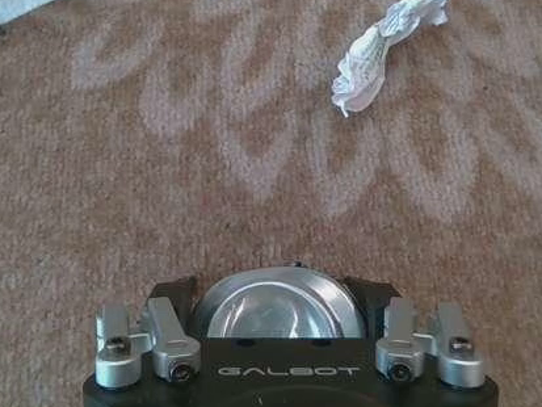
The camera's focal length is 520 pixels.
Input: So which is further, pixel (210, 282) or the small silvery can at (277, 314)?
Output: pixel (210, 282)
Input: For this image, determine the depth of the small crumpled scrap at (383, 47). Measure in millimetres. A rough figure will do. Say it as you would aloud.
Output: two hundred fifty-eight millimetres
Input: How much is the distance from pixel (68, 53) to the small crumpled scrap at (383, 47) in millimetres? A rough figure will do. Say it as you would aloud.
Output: one hundred sixty-three millimetres
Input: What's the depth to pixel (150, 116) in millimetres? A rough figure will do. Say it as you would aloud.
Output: two hundred fifty-three millimetres
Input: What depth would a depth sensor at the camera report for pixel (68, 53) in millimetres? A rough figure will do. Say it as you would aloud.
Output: two hundred sixty millimetres
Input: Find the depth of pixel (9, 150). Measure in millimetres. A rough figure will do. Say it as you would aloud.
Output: two hundred forty-four millimetres
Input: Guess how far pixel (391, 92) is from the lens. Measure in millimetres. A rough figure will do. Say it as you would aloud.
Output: two hundred sixty-three millimetres
